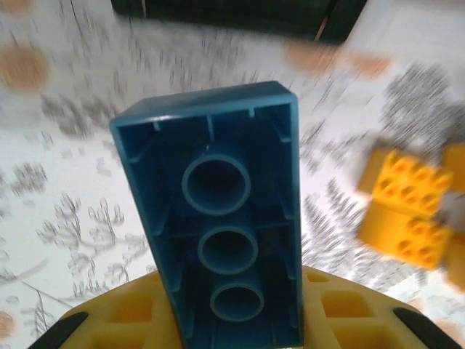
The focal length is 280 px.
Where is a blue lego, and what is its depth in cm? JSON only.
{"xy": [225, 218], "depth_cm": 7.1}
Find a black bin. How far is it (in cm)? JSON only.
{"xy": [240, 17], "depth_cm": 14.1}
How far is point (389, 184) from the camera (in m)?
0.17
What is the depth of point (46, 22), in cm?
16.1
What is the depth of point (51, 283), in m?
0.18
